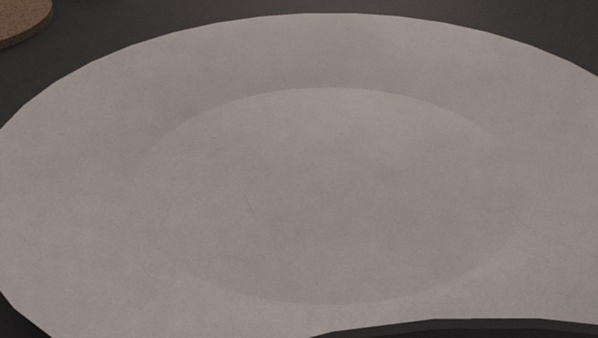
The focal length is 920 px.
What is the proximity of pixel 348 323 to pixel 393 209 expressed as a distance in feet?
0.198

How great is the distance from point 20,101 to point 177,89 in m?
0.065

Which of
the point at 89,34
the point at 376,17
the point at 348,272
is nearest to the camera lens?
the point at 348,272

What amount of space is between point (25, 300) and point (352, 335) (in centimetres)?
10.0

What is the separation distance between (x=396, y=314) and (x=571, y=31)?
0.716 feet

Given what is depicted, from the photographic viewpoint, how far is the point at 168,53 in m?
0.368

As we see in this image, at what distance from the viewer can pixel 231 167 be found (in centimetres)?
31.3

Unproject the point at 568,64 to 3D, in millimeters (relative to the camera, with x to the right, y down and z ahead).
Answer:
(102, -40, 350)

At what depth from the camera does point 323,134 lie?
33.0 cm

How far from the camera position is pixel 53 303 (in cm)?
23.9

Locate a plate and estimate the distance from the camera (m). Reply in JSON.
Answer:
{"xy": [302, 183], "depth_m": 0.304}

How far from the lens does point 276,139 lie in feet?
1.075

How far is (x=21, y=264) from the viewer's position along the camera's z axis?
0.254 m

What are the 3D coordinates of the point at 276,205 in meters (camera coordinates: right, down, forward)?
(-0.007, 0.012, 0.293)

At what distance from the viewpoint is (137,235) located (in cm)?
27.9

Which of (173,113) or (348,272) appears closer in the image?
(348,272)

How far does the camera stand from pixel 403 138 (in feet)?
1.073

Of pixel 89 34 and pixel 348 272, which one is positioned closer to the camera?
pixel 348 272
